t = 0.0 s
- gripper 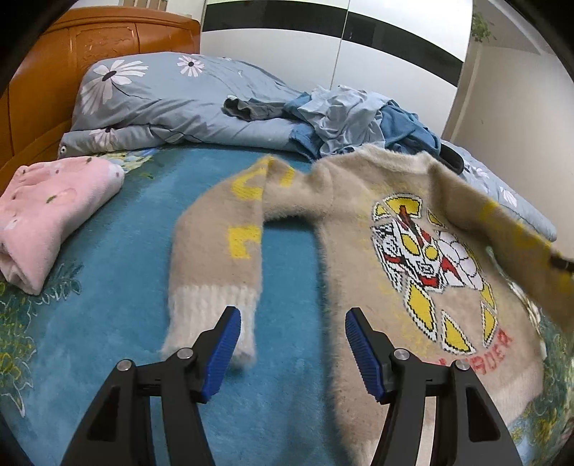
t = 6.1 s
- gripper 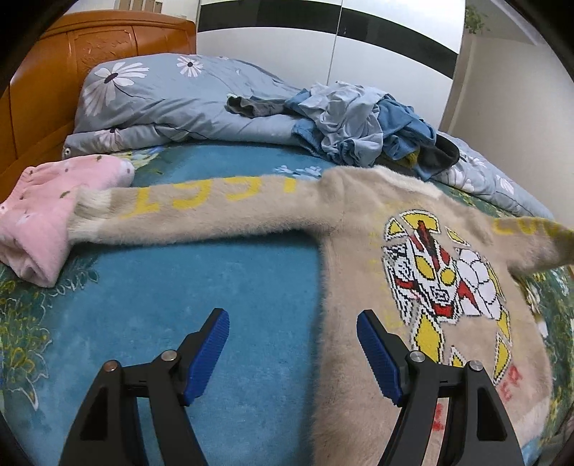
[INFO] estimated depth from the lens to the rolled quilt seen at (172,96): 399 mm
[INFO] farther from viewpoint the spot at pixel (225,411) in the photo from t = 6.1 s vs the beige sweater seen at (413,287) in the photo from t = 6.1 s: the beige sweater seen at (413,287) in the photo from t = 6.1 s
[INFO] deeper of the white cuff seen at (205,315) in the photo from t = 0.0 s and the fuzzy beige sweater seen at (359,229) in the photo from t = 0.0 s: the fuzzy beige sweater
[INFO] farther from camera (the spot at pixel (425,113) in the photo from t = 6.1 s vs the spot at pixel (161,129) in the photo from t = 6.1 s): the spot at pixel (425,113) in the photo from t = 6.1 s
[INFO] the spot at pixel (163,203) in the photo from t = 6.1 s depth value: 225 mm
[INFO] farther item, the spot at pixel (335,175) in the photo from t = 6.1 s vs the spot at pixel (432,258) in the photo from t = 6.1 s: the spot at pixel (335,175) in the photo from t = 6.1 s
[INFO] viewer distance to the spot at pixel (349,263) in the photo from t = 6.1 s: 202 mm
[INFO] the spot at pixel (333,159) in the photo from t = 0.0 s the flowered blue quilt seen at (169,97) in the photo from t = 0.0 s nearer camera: the spot at pixel (333,159) in the photo from t = 0.0 s
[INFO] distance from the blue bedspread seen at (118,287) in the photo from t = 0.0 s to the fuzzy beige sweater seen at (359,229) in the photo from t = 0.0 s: 255 mm
